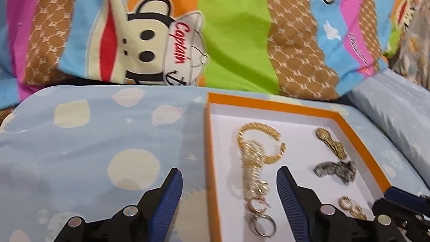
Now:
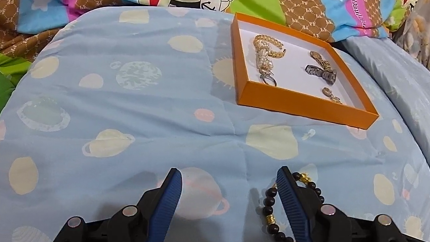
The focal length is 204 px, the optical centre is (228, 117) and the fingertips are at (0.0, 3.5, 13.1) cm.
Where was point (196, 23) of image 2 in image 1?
[154, 117]
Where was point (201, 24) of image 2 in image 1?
[160, 119]
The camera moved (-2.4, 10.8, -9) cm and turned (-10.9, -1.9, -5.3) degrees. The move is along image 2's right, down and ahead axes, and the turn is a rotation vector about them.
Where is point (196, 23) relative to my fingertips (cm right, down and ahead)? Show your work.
In image 1: (154, 117)
Lens distortion: too large to triangulate
Depth ~ 31.1 cm
Right of the camera ~ -5.2 cm
Down from the camera ~ -15.6 cm
Offset = (right, down, depth) - fingertips = (-5.2, -15.6, 31.1) - (0.0, 3.5, 13.1) = (-5.2, -19.1, 18.0) cm
If I closed now, would that point be between the fingertips? no
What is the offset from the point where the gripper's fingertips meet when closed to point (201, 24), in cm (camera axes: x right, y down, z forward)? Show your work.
In image 1: (160, 119)
Lens distortion: too large to triangulate
Depth ~ 31.2 cm
Right of the camera ~ -4.5 cm
Down from the camera ~ -15.3 cm
Offset = (right, down, depth) - fingertips = (-4.5, -15.3, 31.2) - (0.0, 3.5, 13.1) = (-4.5, -18.8, 18.1) cm
If I closed now, would that point be between the fingertips? no
